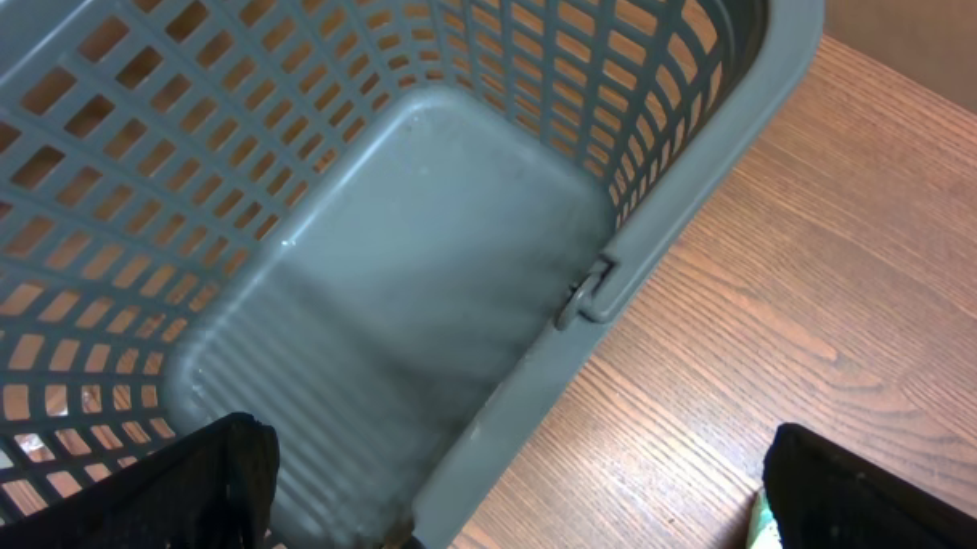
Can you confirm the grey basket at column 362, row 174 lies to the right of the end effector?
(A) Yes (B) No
(B) No
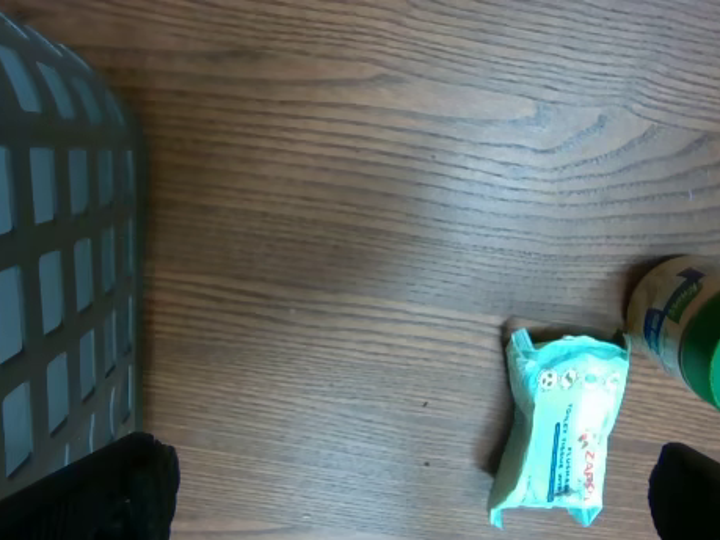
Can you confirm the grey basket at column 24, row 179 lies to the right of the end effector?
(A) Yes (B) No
(B) No
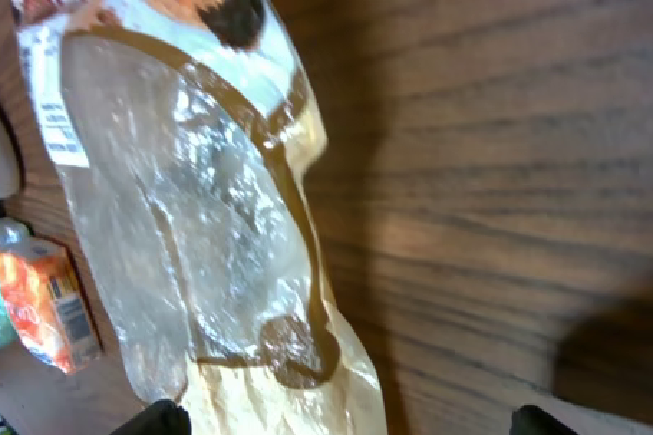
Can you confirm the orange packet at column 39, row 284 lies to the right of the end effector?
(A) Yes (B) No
(B) No
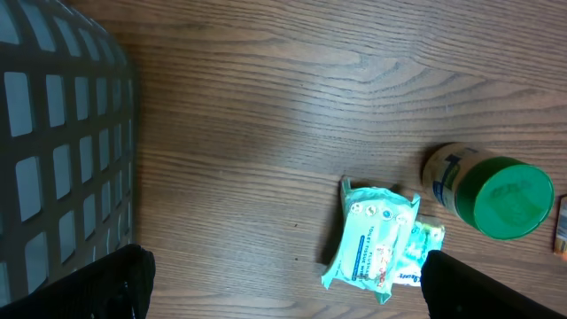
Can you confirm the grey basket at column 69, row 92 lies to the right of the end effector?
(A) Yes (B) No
(B) No
